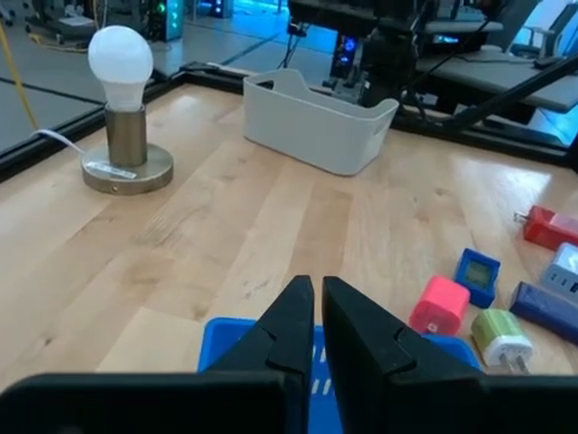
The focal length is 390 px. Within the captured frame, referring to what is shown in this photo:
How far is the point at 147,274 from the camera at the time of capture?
31.6cm

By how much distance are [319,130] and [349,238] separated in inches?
6.43

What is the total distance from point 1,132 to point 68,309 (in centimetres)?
249.2

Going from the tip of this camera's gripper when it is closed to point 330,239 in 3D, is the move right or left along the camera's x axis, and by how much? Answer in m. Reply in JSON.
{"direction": "right", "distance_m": 0.034}

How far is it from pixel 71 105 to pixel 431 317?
3.026 m

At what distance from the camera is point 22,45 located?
367.9 centimetres

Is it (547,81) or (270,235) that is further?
(547,81)

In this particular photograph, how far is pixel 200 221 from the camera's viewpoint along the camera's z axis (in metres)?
0.389

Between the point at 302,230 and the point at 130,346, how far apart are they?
0.203 metres

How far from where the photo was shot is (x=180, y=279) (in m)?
0.318

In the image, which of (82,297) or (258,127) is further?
(258,127)

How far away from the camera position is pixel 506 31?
4.581ft

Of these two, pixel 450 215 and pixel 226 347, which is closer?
pixel 226 347

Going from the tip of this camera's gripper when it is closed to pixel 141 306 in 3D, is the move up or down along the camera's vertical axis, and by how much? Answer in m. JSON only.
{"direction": "down", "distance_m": 0.047}

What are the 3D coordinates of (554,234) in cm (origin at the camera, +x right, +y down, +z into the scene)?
(30.3, 2.0, 44.8)

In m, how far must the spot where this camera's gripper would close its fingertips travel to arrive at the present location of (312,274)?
0.244

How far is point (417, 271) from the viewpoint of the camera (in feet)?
1.242

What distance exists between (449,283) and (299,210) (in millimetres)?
180

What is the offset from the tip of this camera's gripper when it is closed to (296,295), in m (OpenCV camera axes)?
(-0.006, -0.002, -0.019)

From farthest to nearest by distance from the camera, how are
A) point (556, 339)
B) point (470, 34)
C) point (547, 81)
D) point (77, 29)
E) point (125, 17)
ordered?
1. point (125, 17)
2. point (77, 29)
3. point (470, 34)
4. point (547, 81)
5. point (556, 339)

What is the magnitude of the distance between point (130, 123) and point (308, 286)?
0.362 meters

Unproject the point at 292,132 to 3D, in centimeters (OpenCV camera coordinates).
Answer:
(0.4, -11.4, 52.5)

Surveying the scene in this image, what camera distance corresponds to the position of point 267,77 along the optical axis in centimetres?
60.4

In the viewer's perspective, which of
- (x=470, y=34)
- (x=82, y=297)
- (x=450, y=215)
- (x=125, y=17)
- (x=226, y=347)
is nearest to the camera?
(x=226, y=347)

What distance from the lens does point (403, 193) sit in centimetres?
51.3

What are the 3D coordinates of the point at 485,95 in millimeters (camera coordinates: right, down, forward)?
(438, -269, 875)

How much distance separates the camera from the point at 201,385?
0.035 m
